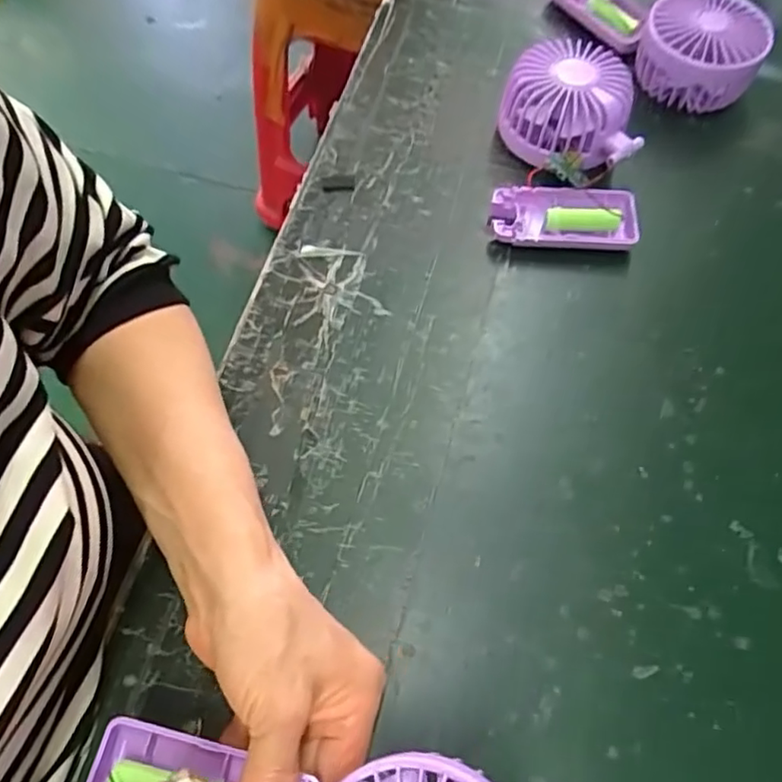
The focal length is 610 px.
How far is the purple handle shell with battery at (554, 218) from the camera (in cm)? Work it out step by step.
Edge pixels: (488, 215), (638, 221)
Physical size ≈ 10.0 cm
Size in pixels = sqrt((638 - 488)^2 + (221 - 215)^2) = 150 px
Distance from the camera = focal length * physical size / size in pixels = 610 * 10.0 / 150 = 40.7 cm
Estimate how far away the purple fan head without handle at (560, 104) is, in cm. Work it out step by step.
Edge pixels: (499, 105), (632, 105)
Physical size ≈ 9.2 cm
Size in pixels = 632 - 499 = 133 px
Distance from the camera = focal length * physical size / size in pixels = 610 * 9.2 / 133 = 42.2 cm
